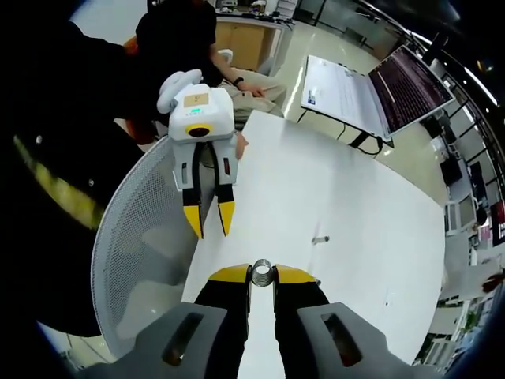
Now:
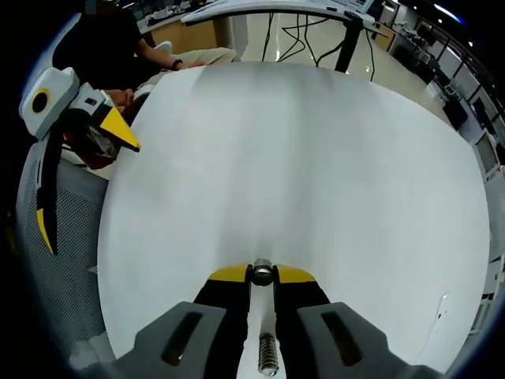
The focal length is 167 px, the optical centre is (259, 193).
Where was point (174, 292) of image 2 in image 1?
[269, 253]
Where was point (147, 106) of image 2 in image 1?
[246, 136]
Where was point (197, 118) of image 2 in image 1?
[286, 165]
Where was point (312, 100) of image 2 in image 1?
[340, 172]
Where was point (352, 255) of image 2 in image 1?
[342, 248]
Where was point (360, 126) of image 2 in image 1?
[358, 191]
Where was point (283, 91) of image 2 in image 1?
[328, 162]
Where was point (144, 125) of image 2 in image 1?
[248, 153]
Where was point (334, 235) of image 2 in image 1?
[337, 238]
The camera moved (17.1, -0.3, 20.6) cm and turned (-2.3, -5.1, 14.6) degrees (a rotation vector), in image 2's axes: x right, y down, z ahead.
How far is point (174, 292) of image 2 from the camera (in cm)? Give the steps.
Same point in image 1: (269, 253)
Lens distortion: too large to triangulate
Depth by eye ≈ 13.7 cm
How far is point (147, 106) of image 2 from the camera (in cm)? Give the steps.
Same point in image 1: (246, 136)
Lens distortion: too large to triangulate
Depth by eye ≈ 22.6 cm
